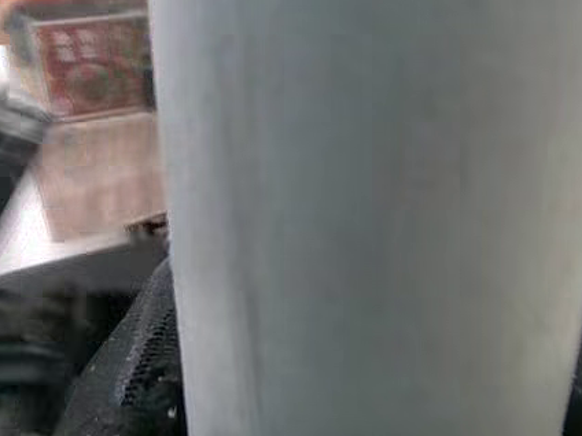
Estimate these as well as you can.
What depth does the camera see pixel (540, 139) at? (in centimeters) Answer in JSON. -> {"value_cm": 4.8}
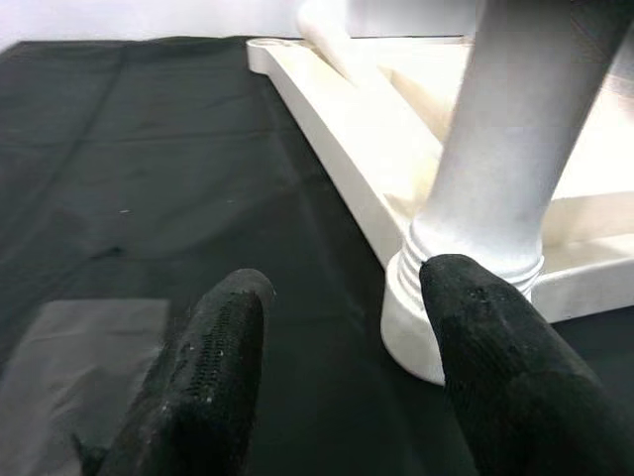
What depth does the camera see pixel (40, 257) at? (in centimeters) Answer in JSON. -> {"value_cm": 23.5}
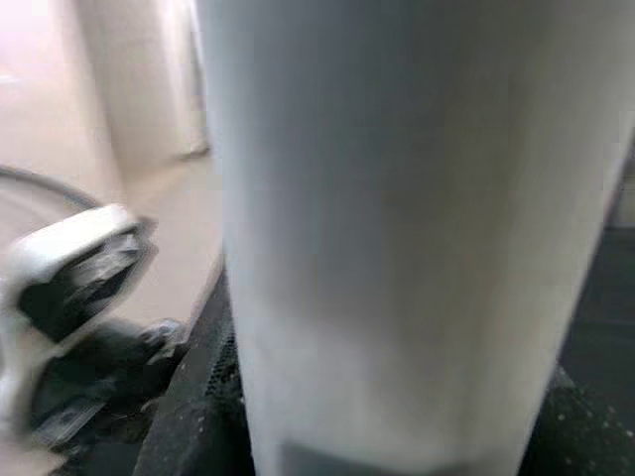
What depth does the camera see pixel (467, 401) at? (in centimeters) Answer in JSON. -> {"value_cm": 5.7}
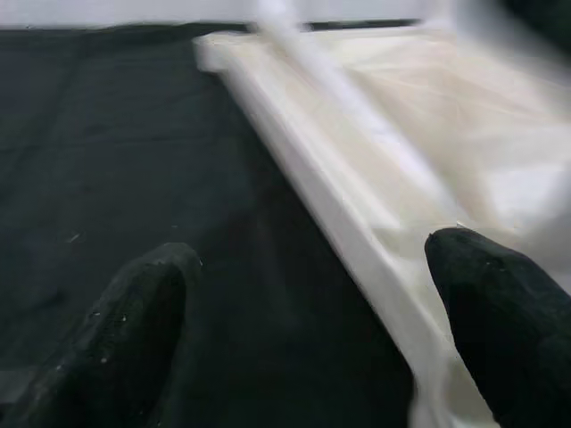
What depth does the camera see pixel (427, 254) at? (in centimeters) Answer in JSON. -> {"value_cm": 9.9}
